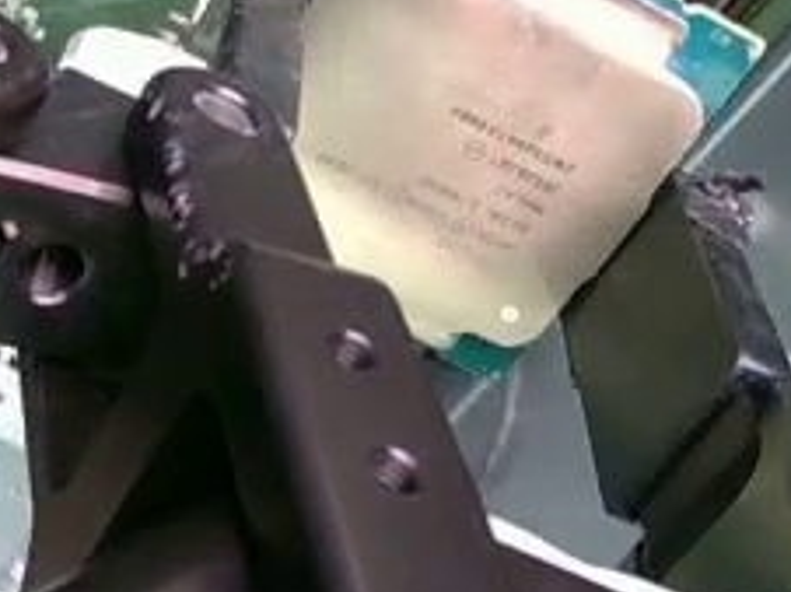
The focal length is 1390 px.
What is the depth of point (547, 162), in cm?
15.0
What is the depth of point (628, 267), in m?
0.15
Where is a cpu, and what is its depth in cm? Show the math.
Pixel: (498, 131)
Opposite edges: (301, 22), (637, 217)
Apparent size = √((637 - 301)² + (217 - 22)²) = 388 px
Physical size ≈ 4.3 cm
Distance from the camera = focal length × physical size / apparent size = 1390 × 4.3 / 388 = 15.4 cm
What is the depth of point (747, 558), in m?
0.11
